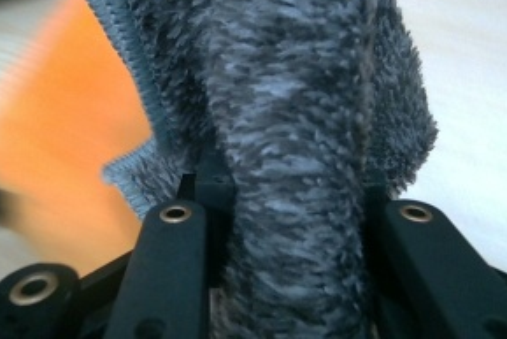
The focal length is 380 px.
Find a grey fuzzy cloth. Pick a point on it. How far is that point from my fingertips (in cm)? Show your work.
Where the fingertips would meet: at (269, 157), depth: about 11.2 cm
Grey fuzzy cloth: at (244, 7), depth: about 7.2 cm
Forward = object depth - fingertip depth = 7.2 - 11.2 = -4.0 cm
Right of the fingertips: about -0.8 cm
Down from the fingertips: about -3.1 cm
Straight-line distance = sqrt(forward^2 + right^2 + down^2) = sqrt((-4.0)^2 + (-0.8)^2 + (-3.1)^2) = 5.1 cm
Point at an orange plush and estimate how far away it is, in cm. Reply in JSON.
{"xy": [64, 209], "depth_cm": 22.7}
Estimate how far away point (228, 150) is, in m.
0.078
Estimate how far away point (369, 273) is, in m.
0.075
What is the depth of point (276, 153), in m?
0.072
